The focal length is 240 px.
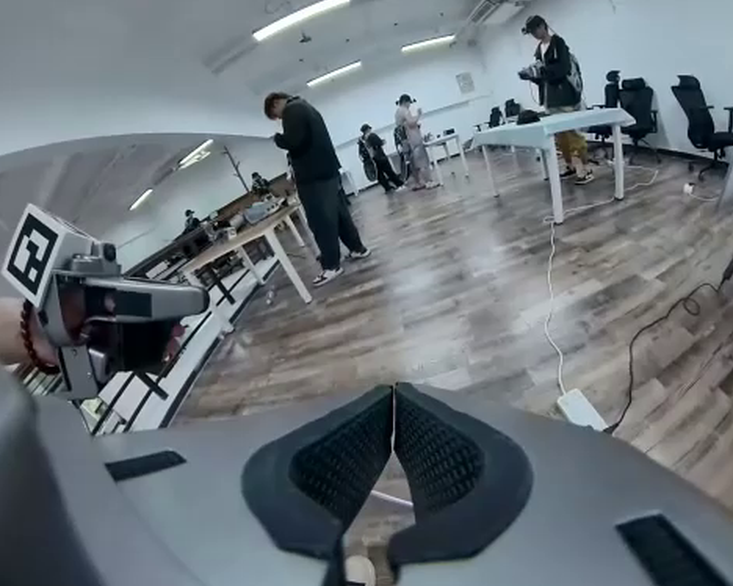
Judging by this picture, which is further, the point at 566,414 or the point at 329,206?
the point at 329,206

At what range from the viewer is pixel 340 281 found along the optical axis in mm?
2151

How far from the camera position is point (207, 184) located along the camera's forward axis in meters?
5.386

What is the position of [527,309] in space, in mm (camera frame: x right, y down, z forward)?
(795, 100, 1023)

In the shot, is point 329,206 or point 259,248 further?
point 259,248

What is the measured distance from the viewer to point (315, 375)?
1299 mm

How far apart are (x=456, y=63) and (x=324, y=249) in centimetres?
674.3

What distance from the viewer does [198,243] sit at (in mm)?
2254

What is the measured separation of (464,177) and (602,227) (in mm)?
2976

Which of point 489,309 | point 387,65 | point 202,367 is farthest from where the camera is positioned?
point 387,65

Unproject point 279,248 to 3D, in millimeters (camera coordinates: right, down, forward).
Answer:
(-694, -343, 1815)

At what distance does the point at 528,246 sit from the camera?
1.393 metres

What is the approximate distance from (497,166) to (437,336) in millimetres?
3973

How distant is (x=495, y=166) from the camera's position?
3.561 meters

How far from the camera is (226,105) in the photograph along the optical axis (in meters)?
2.996

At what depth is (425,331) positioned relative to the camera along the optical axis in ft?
4.025

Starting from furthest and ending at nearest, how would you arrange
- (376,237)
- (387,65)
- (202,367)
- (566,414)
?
(387,65) → (376,237) → (202,367) → (566,414)

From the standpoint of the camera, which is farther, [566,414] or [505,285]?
[505,285]

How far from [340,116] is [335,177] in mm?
4916

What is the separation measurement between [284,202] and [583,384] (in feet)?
8.488

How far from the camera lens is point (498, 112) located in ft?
15.157

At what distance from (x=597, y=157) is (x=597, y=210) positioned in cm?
213.0

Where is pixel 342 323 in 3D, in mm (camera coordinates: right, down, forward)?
(-164, 206, 1598)
